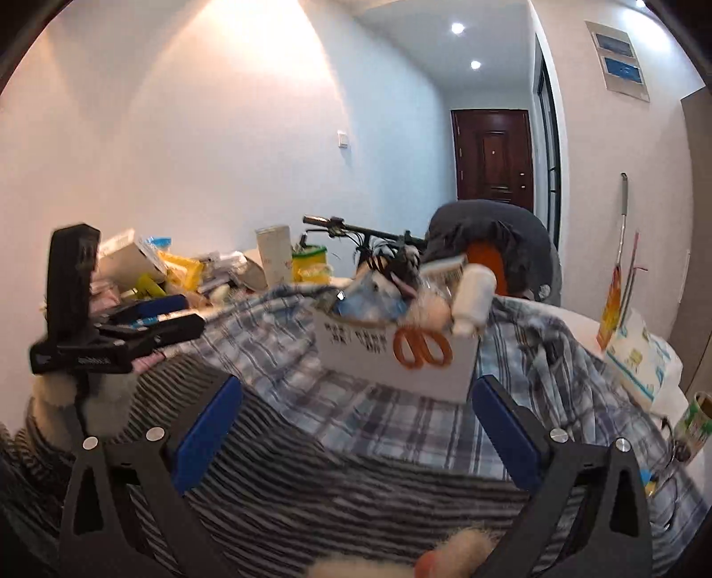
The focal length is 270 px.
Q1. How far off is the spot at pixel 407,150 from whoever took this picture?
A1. 2150 millimeters

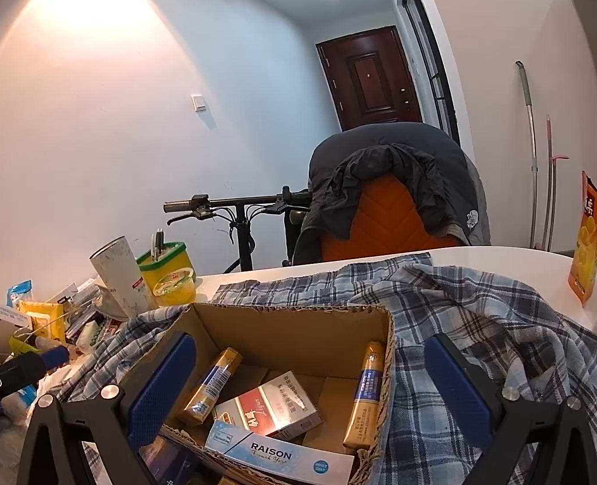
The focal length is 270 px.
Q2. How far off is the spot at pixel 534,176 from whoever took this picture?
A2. 912 millimeters

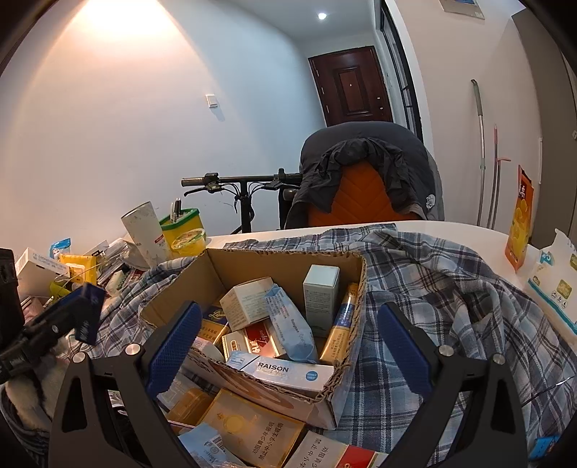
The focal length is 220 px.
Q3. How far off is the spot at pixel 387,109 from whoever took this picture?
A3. 3034 millimeters

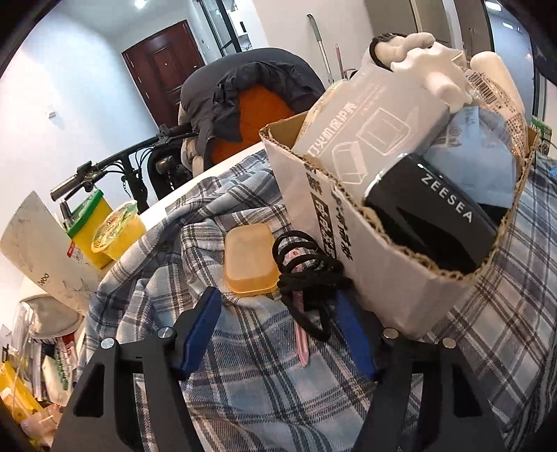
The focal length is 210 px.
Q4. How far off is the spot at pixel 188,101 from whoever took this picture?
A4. 480 millimeters

